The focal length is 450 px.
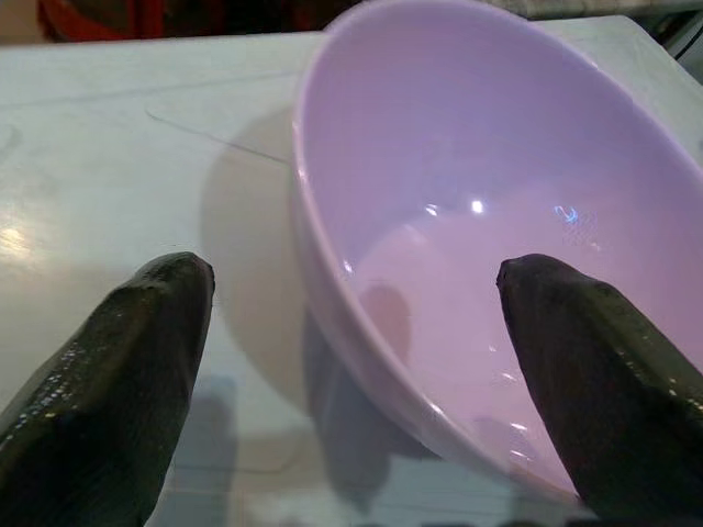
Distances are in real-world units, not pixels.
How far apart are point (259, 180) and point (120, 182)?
0.043 metres

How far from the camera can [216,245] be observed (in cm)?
13.6

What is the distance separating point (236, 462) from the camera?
0.355ft

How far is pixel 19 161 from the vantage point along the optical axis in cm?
12.9

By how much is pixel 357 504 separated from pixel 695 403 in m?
0.084

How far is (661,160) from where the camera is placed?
0.516 feet

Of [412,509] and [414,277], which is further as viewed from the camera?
[414,277]

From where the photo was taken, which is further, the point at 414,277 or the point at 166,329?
the point at 414,277

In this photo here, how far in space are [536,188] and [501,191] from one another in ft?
0.046

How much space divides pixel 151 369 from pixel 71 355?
0.011m

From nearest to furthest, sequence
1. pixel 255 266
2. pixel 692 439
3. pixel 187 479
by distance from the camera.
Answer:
pixel 692 439 → pixel 187 479 → pixel 255 266

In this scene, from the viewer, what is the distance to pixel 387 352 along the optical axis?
0.077 meters

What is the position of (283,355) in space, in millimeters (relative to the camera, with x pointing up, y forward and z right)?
(-28, 126, -19)

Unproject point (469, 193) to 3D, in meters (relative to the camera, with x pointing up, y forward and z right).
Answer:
(0.025, 0.175, 0.047)

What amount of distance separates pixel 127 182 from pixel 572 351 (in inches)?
5.08

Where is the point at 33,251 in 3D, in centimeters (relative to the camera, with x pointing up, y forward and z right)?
(0.1, 11.8, -8.5)

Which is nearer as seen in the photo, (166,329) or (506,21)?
(166,329)

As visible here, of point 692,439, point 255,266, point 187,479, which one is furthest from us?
point 255,266

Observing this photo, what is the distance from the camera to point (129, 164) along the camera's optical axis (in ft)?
0.459

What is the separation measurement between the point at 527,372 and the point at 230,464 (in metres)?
0.073

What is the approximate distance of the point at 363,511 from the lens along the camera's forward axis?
0.370 ft

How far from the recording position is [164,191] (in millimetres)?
139

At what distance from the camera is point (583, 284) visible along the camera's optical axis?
0.245 feet
